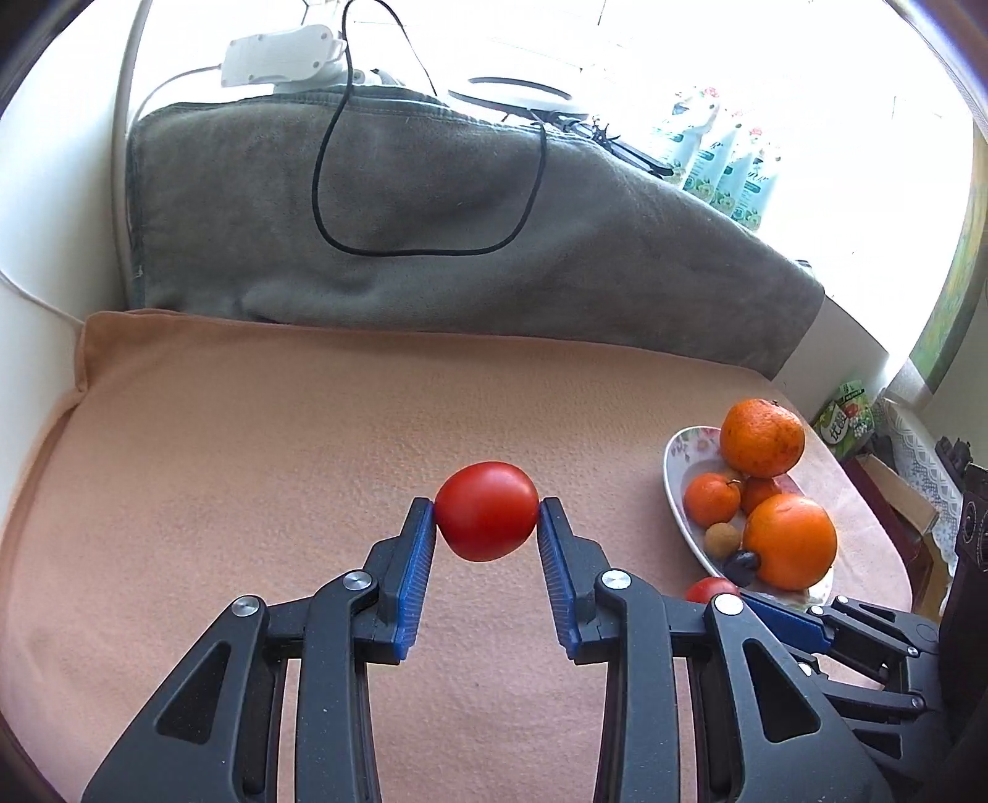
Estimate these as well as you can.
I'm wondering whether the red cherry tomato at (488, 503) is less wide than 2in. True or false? true
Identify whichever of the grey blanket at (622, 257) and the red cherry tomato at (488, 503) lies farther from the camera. My answer is the grey blanket.
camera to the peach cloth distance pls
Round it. Depth: 7in.
